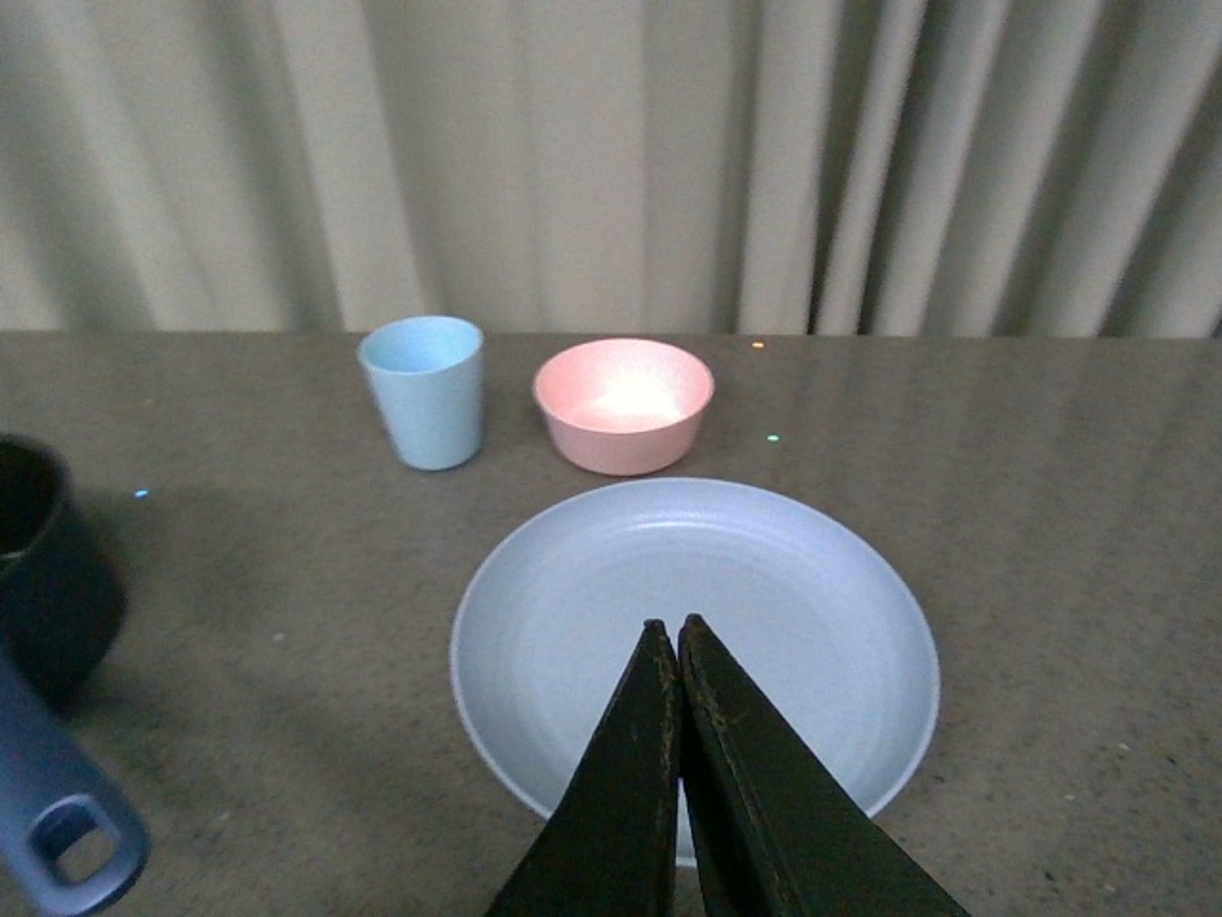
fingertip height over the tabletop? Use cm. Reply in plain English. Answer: The tool tip's height over the tabletop is 22.6 cm.
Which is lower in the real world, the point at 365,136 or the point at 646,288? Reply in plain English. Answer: The one that's lower is the point at 646,288.
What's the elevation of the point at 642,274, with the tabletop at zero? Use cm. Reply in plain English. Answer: Measured up from the tabletop, the point at 642,274 is at 6.0 cm.
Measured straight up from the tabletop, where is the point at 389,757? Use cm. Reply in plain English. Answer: Relative to the tabletop, the height of the point at 389,757 is 0.0 cm.
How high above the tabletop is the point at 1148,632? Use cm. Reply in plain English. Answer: Relative to the tabletop, the height of the point at 1148,632 is 0.0 cm.
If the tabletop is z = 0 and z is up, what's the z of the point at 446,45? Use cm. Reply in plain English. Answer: The point at 446,45 is 22.4 cm above the tabletop.
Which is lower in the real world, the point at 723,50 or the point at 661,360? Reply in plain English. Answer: The one that's lower is the point at 661,360.
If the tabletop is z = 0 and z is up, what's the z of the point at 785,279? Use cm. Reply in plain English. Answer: Measured up from the tabletop, the point at 785,279 is at 5.5 cm.
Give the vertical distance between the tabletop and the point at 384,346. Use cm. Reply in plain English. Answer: Measured up from the tabletop, the point at 384,346 is at 7.2 cm.
